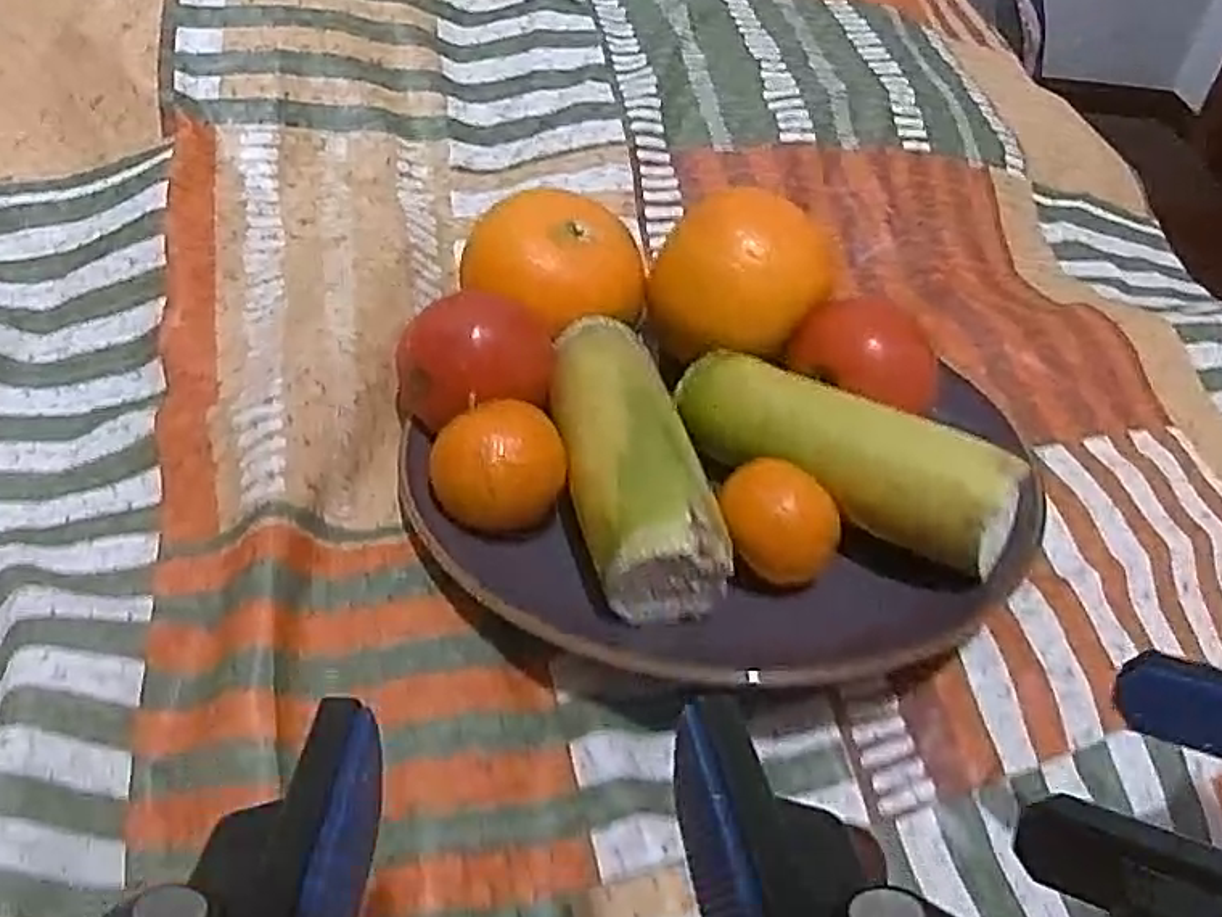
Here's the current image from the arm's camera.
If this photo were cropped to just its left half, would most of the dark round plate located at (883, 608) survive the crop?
no
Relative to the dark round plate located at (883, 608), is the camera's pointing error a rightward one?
no
